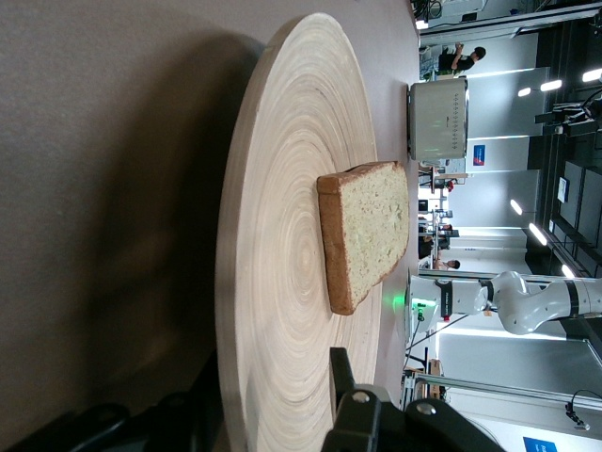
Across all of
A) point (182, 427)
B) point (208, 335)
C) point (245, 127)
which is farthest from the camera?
point (208, 335)

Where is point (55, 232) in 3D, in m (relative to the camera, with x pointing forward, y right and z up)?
(0.103, -0.071, -0.001)

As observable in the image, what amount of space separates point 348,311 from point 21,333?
23.5cm

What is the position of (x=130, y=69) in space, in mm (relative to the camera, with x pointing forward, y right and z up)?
(127, -61, 56)

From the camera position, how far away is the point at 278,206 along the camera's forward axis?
0.688 feet

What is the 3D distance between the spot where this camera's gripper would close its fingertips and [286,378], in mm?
52

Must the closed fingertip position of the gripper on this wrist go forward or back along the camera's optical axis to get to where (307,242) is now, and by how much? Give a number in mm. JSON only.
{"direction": "forward", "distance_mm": 95}

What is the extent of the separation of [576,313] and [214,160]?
132.7 cm

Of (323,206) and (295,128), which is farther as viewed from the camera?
(323,206)

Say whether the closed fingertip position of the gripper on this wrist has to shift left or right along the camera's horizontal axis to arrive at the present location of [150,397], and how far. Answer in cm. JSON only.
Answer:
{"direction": "left", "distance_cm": 4.9}

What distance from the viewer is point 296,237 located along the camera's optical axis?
24.2cm

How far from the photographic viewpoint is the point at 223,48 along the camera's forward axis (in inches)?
7.14

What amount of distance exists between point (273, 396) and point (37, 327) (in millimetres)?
120

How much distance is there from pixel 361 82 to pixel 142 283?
23.7cm

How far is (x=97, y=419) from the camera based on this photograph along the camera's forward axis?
0.343ft

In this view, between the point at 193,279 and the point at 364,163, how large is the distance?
23.2 centimetres

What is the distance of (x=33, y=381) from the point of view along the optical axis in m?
0.099

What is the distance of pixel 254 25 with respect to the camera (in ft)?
0.696

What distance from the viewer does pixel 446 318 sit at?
1.224 m

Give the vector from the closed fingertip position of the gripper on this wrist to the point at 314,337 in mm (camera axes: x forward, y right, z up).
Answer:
(103, 18, -17)

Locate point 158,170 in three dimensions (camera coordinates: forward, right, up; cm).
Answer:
(14.1, -5.6, 2.3)

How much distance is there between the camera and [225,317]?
11.4 cm

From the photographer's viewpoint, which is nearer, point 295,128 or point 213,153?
point 213,153

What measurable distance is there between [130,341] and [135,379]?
15 millimetres

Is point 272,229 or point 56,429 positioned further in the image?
point 272,229

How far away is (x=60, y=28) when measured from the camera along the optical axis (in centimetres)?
10.4

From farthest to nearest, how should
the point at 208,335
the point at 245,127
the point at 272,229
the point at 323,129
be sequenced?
the point at 323,129, the point at 272,229, the point at 208,335, the point at 245,127
